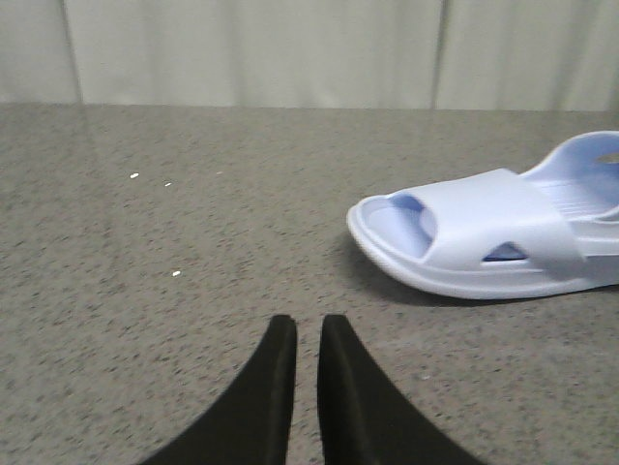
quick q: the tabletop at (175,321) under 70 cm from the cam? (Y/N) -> Y
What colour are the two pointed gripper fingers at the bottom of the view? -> The gripper fingers are black.
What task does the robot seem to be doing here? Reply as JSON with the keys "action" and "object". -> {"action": "approach or pick up", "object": "slipper"}
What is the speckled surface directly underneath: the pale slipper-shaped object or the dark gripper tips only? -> the pale slipper-shaped object
